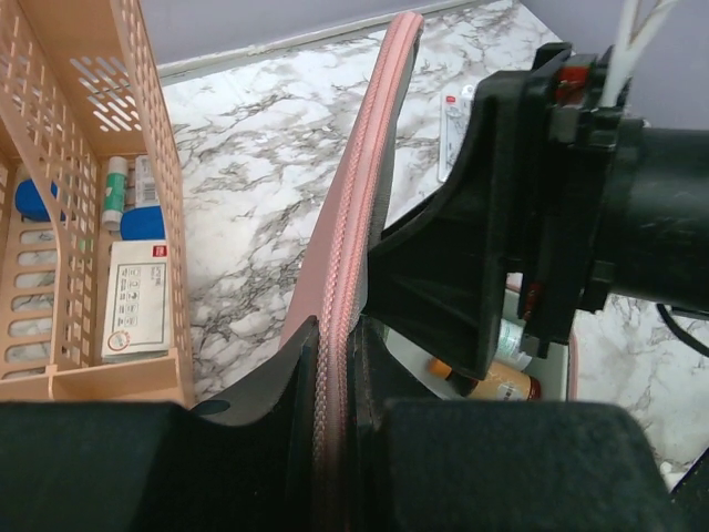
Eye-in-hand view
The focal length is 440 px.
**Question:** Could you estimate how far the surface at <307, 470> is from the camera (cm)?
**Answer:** Approx. 9.6 cm

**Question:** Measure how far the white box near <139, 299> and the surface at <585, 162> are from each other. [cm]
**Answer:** Approx. 36.9 cm

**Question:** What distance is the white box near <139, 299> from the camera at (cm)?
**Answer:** Approx. 37.8 cm

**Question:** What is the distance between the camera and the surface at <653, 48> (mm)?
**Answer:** Approx. 694 mm

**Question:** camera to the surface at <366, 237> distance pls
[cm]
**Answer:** Approx. 13.6 cm

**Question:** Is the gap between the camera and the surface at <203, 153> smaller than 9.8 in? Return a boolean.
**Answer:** False

